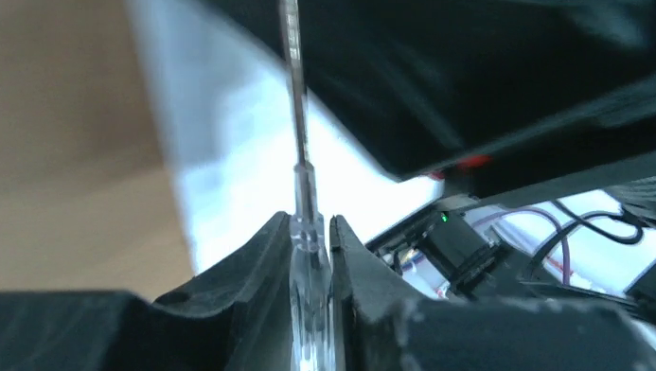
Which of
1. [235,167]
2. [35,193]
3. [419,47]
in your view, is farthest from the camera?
[235,167]

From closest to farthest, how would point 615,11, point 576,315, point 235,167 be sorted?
point 576,315, point 615,11, point 235,167

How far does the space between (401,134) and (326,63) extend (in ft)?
0.087

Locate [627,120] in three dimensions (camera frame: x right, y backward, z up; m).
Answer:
(0.058, -0.078, 0.012)

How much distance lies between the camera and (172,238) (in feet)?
0.692

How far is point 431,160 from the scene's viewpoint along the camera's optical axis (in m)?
0.105

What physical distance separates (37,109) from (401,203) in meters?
0.316

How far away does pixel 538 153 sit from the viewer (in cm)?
9.3

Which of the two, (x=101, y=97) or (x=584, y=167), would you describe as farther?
(x=101, y=97)

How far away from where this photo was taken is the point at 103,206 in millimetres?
168

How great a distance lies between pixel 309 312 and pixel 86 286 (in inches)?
5.33

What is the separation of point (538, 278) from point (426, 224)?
0.119 m

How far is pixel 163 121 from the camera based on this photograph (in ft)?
0.514

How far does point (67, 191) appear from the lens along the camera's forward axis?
152 mm

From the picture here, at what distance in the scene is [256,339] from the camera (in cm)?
6.9

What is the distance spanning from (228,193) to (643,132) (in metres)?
0.176

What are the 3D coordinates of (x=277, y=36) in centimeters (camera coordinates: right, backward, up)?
(-1.2, -9.8, 3.6)

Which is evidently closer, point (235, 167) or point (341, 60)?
point (341, 60)

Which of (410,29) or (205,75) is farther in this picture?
(205,75)

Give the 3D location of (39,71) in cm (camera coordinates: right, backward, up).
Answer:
(-8.2, -11.4, 3.3)

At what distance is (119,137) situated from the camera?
150mm

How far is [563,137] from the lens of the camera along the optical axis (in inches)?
3.47

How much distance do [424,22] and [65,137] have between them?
0.122 m
